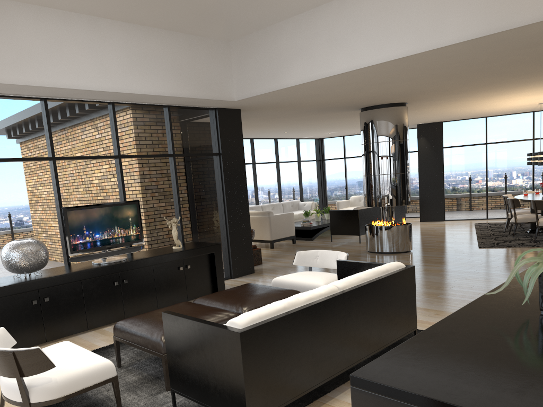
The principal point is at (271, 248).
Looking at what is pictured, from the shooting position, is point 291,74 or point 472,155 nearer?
point 291,74

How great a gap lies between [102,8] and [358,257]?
18.8 ft

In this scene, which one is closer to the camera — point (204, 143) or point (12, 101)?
point (12, 101)

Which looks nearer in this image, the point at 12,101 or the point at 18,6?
the point at 18,6

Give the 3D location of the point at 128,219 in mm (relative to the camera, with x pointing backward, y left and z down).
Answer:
(-5895, 1806, -368)

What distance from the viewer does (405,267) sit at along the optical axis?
4008mm

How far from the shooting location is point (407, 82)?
646 centimetres

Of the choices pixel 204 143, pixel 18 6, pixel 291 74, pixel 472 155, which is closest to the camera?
pixel 18 6

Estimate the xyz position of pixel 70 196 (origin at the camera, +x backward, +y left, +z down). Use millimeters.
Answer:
(-5852, 2516, -644)

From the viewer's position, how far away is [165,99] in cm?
628

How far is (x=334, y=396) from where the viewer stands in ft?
11.1

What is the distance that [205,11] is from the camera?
5814mm

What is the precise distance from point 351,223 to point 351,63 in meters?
5.38

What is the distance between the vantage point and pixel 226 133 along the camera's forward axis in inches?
293

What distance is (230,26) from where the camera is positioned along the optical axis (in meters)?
6.25

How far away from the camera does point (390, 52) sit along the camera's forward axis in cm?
501

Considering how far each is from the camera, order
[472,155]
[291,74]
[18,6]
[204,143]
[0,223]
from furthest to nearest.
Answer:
1. [472,155]
2. [204,143]
3. [291,74]
4. [0,223]
5. [18,6]

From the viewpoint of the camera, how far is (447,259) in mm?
7853

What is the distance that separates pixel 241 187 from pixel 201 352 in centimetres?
506

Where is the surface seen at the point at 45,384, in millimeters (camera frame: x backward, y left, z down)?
(-3008, 1453, 875)

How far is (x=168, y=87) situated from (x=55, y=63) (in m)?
1.41

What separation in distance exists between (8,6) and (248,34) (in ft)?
9.65

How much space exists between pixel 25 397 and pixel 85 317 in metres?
2.44
